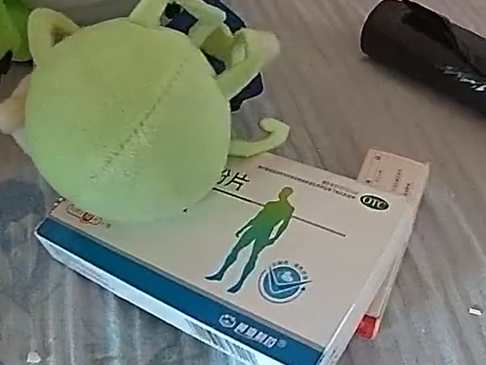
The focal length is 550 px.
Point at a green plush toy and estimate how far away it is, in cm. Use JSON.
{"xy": [119, 114], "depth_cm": 14.9}
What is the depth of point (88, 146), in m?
0.15
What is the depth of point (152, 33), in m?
0.15
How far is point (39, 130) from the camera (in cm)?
15.8
